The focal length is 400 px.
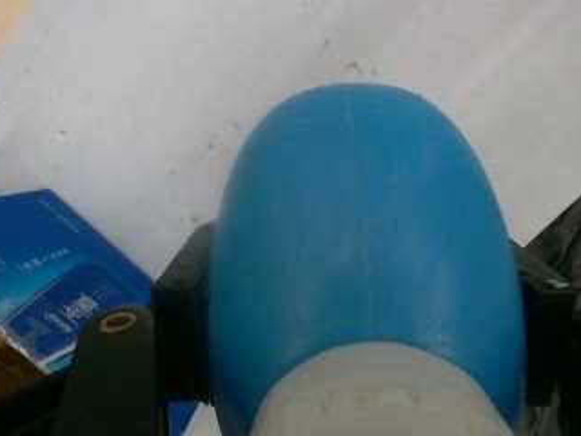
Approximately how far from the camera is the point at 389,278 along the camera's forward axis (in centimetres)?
6.7

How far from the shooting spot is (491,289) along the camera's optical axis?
0.07m

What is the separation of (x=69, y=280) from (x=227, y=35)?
25.6cm

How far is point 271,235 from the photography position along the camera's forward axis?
0.07m

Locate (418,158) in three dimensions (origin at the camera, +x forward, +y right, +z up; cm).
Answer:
(7.9, 2.6, 1.2)

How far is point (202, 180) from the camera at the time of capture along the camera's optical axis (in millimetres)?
394

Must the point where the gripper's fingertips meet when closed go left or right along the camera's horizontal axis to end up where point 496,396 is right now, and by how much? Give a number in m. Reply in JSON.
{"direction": "right", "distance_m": 0.022}

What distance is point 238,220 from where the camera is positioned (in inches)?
3.14

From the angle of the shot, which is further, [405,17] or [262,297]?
[405,17]

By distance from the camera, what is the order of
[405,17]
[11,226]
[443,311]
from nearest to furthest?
[443,311] < [11,226] < [405,17]

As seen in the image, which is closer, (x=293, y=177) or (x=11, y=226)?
(x=293, y=177)

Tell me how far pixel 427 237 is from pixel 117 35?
1.309 ft

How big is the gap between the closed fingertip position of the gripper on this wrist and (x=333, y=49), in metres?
0.30

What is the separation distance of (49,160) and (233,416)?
1.359ft

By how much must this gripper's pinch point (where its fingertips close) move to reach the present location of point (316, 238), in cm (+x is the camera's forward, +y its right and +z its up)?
(-4.2, -0.9, 0.4)

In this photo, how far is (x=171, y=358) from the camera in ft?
0.25

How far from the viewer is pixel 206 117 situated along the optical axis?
0.38 m

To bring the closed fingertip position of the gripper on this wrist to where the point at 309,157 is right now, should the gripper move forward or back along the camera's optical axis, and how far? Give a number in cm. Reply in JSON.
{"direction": "back", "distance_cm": 3.3}

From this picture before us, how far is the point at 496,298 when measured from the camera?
0.07 metres

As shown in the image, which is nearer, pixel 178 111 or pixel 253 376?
pixel 253 376

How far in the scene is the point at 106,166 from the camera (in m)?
0.40

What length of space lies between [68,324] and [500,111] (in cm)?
40.6

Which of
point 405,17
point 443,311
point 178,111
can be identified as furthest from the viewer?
point 178,111

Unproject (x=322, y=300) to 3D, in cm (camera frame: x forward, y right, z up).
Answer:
(6.7, 0.5, -1.4)

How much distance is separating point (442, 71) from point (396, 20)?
62mm

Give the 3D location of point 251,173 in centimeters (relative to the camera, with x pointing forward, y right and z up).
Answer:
(8.4, -0.8, 0.9)

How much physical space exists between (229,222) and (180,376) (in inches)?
1.26
